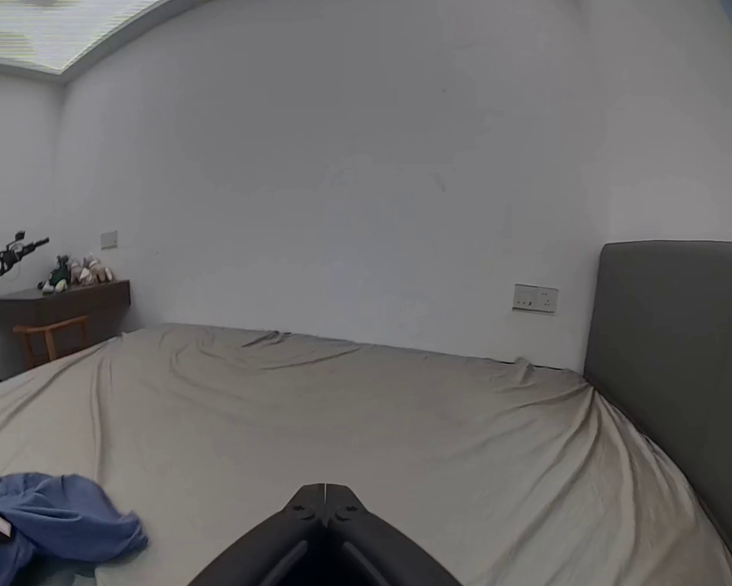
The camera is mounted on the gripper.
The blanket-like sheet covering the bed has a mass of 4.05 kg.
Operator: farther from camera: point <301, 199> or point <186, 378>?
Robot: Point <301, 199>
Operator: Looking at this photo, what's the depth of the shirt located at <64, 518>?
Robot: 0.225 meters
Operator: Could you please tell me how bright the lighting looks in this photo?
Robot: Fairly dim and muted.
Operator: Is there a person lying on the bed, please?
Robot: No, nobody is lying on the bed.
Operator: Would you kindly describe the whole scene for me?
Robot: A bed with a rumpled grey-beige sheet and a dark grey headboard stands against a plain pale wall with sockets or switch plates on it. A bundle of blue fabric lies on the bed at the lower left, and a dark desk with some soft toys and a wooden chair are in the far left corner. The dark jaws of a gripper show at the bottom edge.
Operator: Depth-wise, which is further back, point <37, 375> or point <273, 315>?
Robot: Point <273, 315>
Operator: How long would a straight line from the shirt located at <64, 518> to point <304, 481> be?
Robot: 0.379 meters
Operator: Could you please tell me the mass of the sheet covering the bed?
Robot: The sheet covering the bed has a mass of 4.05 kg.
